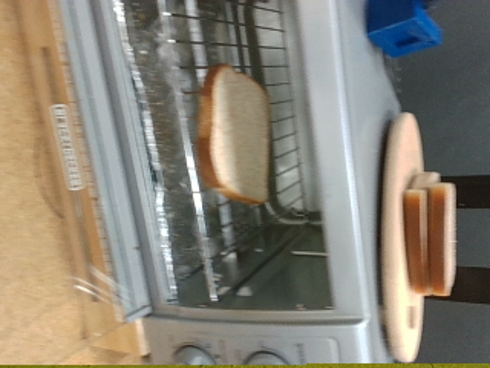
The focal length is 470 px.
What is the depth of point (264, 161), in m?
0.42
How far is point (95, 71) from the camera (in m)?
0.35
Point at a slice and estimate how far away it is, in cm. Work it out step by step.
Pixel: (233, 114)
Edge pixels: (233, 69), (233, 198)
Size in the image = 198 - 69 = 129 px
True size ≈ 10.3 cm
Distance from the camera = focal length · true size / size in the image = 470 · 10.3 / 129 = 37.5 cm
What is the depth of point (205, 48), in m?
0.44
